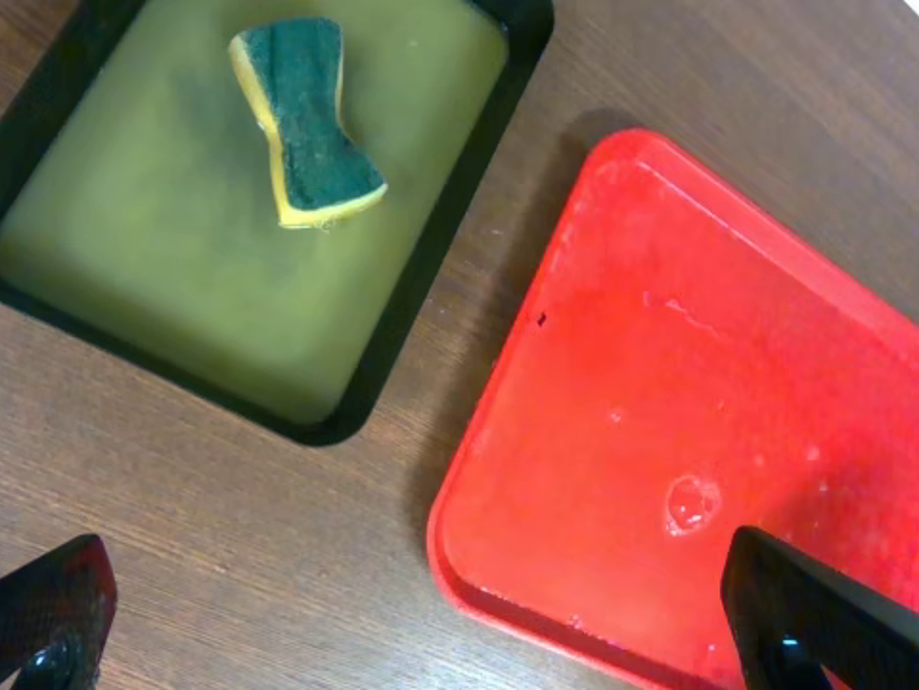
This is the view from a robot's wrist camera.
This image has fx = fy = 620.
What's the offset between my fingertips and the yellow-and-green sponge, per axis of my own frame (centimeters)? Roughly is fine. -> left 6 / up 7 / forward 25
